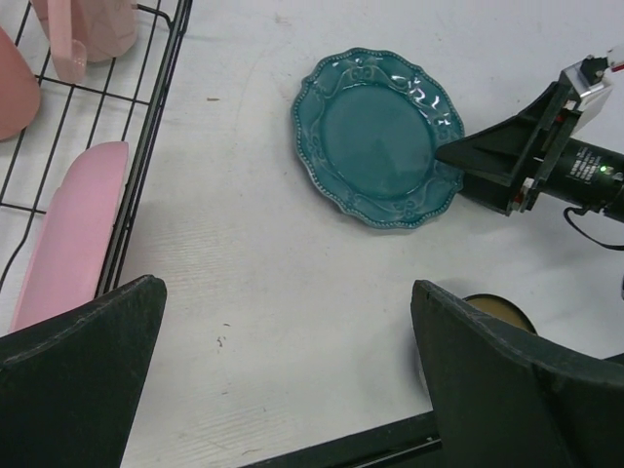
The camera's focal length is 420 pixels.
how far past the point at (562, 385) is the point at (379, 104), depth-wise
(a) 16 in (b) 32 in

a

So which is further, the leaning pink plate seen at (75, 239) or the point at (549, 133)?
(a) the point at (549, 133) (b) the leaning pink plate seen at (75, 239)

a

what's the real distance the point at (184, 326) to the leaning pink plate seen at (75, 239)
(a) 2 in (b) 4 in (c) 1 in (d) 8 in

d

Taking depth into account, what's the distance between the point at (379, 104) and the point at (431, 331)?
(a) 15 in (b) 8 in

a

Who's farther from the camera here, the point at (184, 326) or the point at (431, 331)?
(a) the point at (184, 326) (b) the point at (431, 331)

a

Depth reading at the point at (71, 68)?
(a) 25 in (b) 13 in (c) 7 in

b

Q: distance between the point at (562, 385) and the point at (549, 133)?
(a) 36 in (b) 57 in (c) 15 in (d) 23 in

c

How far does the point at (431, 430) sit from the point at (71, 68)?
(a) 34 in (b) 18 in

b

